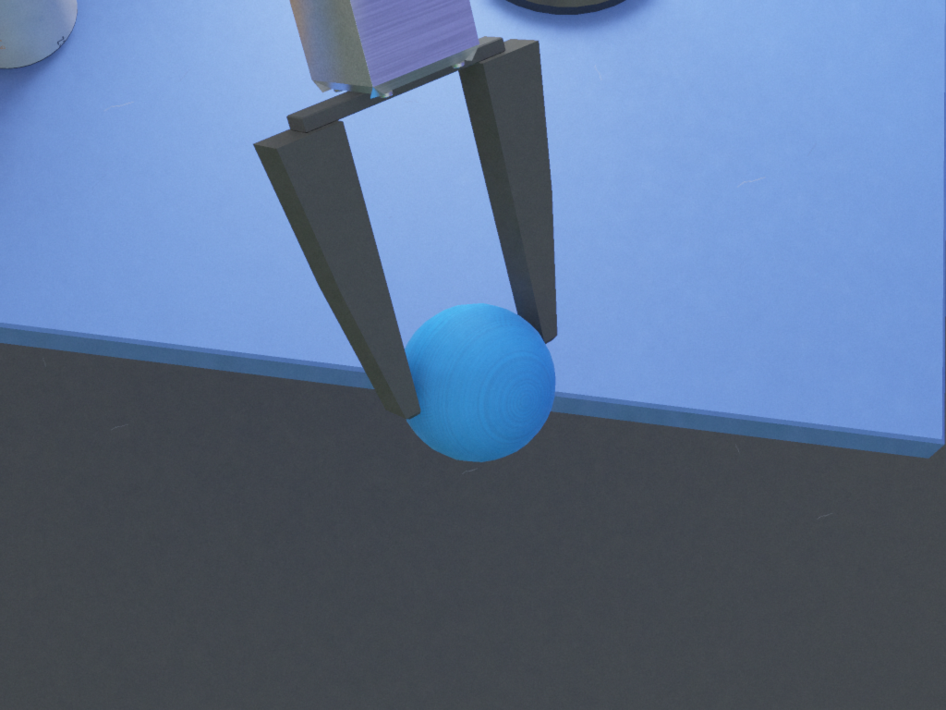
Operator: Relative to the camera, is the spot at pixel (63, 19) farther off than the spot at pixel (524, 244)?
1: No
2: Yes
Robot: 2
Operator: what is distance of the ball at (479, 382) to the camera
1: 55.1 cm
2: 27.5 cm
3: 221.4 cm
4: 110.5 cm
Robot: 1
Operator: Work out how far the spot at pixel (13, 7) is from the camera's viewpoint.
1: 74.7 cm
2: 110.7 cm
3: 164.1 cm
Robot: 1
Operator: How far would I have to move to get from the ball at (479, 382) to the spot at pixel (705, 455) in a straight line?
1: 54.5 cm
2: 90.1 cm
Robot: 2
